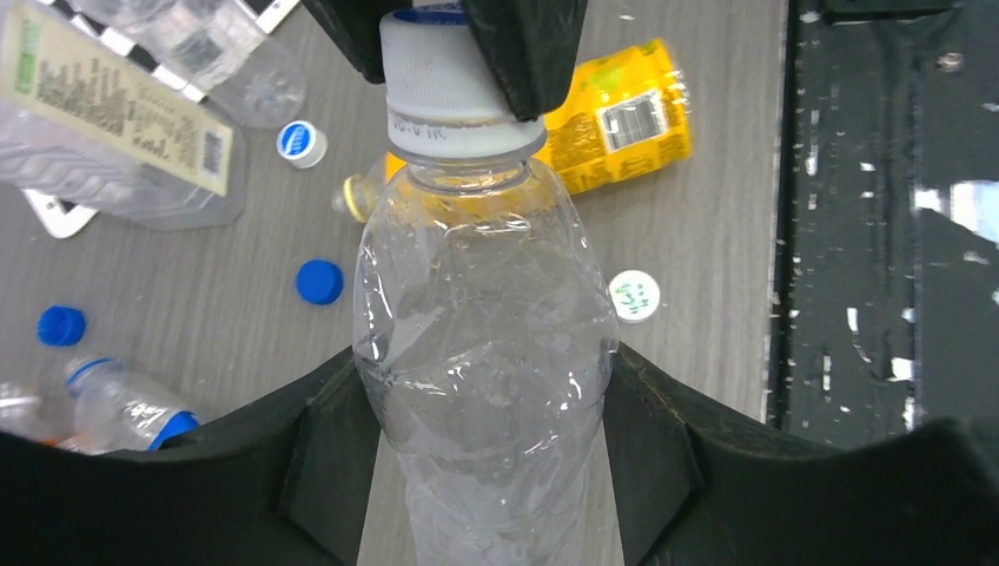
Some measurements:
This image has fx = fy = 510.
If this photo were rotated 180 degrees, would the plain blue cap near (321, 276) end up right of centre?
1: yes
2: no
1
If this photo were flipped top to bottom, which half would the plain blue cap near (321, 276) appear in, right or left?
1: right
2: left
2
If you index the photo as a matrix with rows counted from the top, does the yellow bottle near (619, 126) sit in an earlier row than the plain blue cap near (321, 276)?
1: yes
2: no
1
